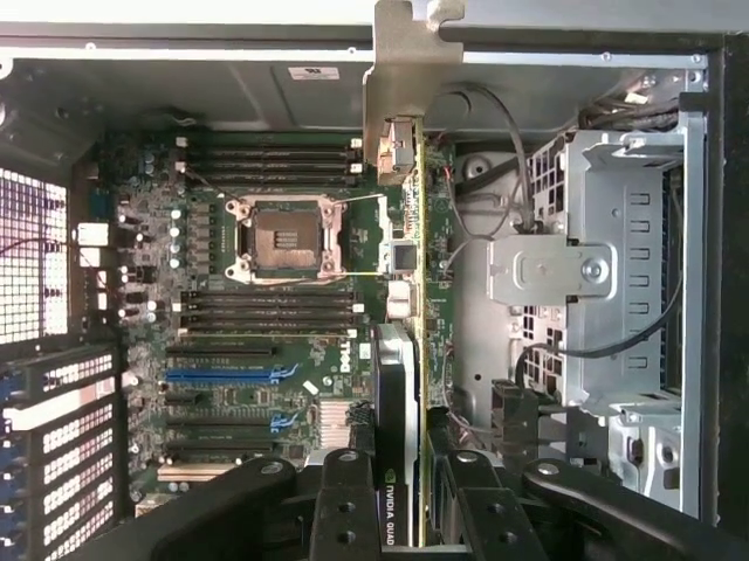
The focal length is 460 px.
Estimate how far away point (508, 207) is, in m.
0.393
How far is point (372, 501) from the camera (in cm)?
8.6
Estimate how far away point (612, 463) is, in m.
0.319
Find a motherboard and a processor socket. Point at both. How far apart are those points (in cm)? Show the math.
Motherboard: pixel (266, 248), depth ≈ 39.2 cm
Processor socket: pixel (287, 233), depth ≈ 39.2 cm
Offset in the image plane ≈ 2.2 cm
Depth offset = 39.2 - 39.2 = 0.0 cm
Distance = sqrt(offset in the image plane^2 + depth offset^2) = sqrt(2.2^2 + 0.0^2) = 2.2 cm
